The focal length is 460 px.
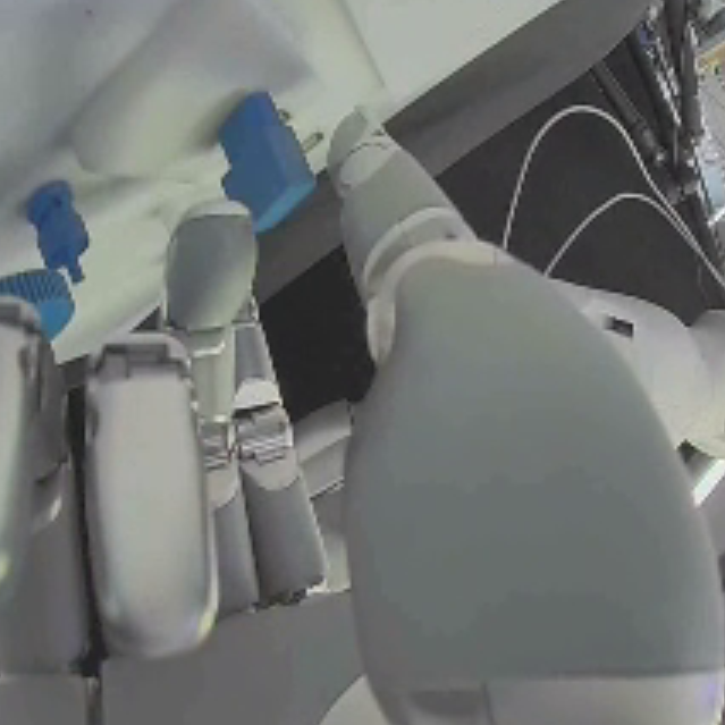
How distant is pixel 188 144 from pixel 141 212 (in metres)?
0.049

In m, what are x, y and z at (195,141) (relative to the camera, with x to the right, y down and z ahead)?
(-0.047, -0.050, 0.118)

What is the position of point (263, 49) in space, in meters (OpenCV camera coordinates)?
(-0.024, -0.063, 0.102)

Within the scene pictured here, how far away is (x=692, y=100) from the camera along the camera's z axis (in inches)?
20.07

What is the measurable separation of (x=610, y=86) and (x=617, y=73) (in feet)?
0.207

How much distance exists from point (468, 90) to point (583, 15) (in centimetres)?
9.8

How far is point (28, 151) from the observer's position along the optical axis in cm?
8.2

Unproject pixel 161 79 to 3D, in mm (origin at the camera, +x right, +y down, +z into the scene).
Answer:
(-43, -49, 86)

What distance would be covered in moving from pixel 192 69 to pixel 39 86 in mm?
34

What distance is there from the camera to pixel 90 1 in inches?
2.37

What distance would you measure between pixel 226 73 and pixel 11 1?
0.188 ft

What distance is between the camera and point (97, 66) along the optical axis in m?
0.075

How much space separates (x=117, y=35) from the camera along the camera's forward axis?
0.236 feet

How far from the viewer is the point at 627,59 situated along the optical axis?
58.3 cm

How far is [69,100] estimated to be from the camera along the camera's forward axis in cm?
7.8

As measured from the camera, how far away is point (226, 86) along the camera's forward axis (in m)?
0.105

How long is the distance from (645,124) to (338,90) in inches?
24.42

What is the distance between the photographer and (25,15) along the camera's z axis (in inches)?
2.06
